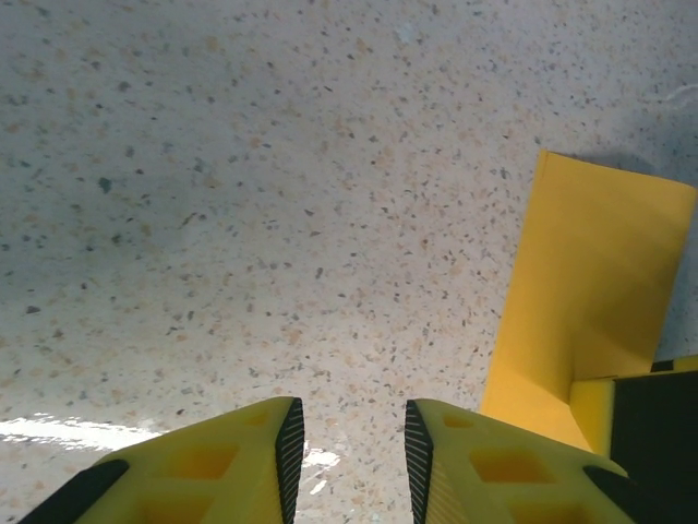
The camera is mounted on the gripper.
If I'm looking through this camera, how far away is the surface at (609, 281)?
8.9 inches
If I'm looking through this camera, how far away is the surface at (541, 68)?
7.6 inches
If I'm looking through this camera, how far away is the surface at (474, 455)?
2.6 inches
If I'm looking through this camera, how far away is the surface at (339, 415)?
6.5 inches
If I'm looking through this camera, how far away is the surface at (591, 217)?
8.6 inches
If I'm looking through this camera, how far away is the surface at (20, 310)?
4.6 inches
